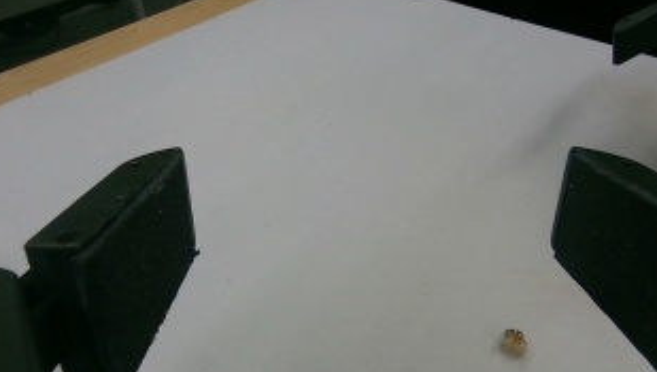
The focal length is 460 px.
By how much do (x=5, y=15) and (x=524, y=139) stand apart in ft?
5.616

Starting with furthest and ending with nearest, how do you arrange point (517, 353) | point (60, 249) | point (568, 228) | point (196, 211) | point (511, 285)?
point (196, 211) → point (511, 285) → point (517, 353) → point (568, 228) → point (60, 249)

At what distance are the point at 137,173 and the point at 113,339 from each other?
0.031m

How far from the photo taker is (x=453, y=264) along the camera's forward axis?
25.9 centimetres

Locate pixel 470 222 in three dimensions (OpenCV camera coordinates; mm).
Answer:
(88, 22, 282)

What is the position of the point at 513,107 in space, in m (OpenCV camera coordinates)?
(0.150, -0.064, 0.370)

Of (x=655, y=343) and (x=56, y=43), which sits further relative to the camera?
(x=56, y=43)

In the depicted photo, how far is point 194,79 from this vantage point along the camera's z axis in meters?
0.408

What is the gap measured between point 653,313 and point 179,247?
8.7 cm

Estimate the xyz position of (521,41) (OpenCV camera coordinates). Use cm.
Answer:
(19.1, -14.2, 44.9)

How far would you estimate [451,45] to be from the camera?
44.6 centimetres

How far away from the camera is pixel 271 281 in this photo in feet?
0.832

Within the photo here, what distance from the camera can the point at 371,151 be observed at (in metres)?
0.332

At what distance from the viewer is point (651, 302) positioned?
0.241 ft

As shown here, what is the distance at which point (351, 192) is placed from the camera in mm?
303

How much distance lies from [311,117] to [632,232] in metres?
0.301

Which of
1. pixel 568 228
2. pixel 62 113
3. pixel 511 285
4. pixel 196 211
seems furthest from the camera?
pixel 62 113

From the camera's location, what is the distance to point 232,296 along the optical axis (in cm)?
24.6

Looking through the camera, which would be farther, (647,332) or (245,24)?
(245,24)

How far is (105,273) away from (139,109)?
0.337m

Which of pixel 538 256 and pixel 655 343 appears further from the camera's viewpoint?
pixel 538 256

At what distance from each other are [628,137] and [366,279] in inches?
9.39

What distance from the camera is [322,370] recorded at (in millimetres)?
215
